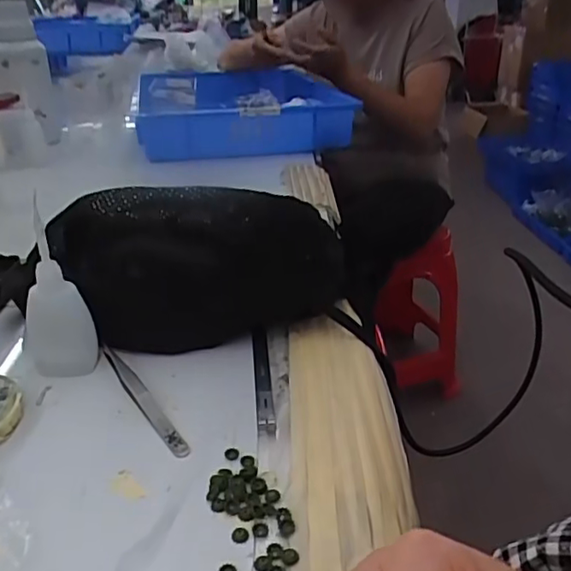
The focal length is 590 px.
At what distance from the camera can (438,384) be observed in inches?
63.85

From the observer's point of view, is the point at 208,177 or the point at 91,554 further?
the point at 208,177

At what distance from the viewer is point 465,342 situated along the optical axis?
65.68 inches

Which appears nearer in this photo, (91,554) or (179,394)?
(91,554)

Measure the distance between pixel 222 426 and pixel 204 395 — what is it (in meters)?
0.035

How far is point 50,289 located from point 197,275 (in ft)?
0.320

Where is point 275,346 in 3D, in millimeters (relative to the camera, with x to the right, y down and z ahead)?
(-7, 46, 438)

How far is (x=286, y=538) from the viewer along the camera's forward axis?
28.4 centimetres

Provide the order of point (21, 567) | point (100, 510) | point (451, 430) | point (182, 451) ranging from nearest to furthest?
point (21, 567) < point (100, 510) < point (182, 451) < point (451, 430)

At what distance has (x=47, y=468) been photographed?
32.1cm

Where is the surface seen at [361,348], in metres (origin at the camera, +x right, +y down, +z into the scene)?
(0.056, 0.046, 0.433)

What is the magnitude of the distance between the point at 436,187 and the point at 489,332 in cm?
54.4

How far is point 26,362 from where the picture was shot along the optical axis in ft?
1.312

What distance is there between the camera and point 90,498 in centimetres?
30.8

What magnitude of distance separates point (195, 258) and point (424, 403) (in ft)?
4.238

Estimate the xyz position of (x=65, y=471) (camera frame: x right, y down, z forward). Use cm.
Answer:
(-12.1, 10.2, 32.2)

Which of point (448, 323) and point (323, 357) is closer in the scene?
point (323, 357)

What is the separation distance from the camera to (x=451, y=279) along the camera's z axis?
1539 millimetres

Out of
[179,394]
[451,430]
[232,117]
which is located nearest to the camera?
[179,394]

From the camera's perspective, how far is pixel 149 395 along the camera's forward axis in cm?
37.9

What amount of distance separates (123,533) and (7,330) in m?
0.262

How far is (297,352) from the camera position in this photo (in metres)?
0.424

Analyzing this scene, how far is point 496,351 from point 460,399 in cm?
19.0
